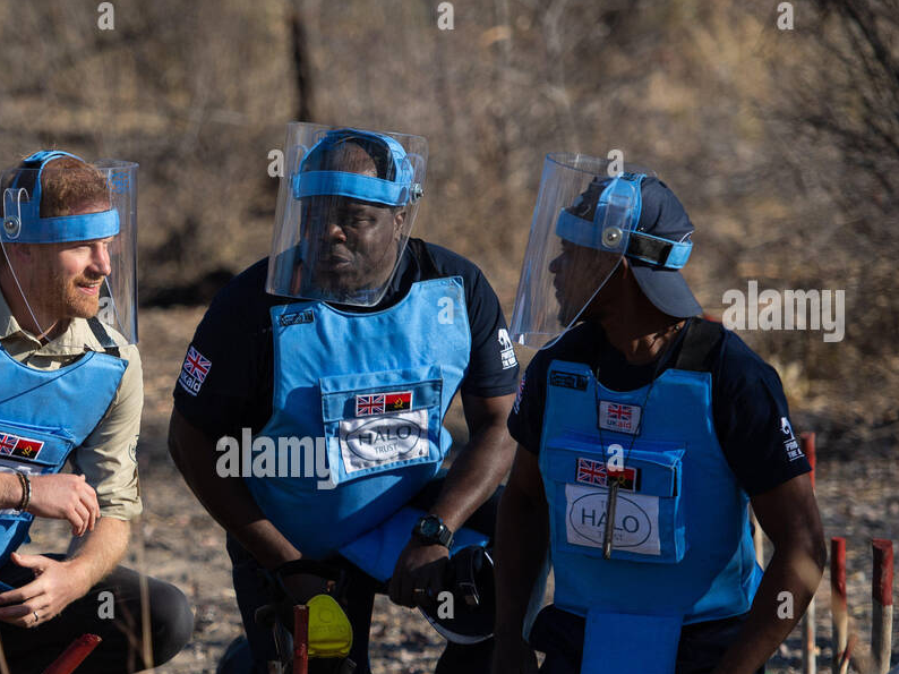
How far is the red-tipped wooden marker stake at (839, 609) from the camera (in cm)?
447.7
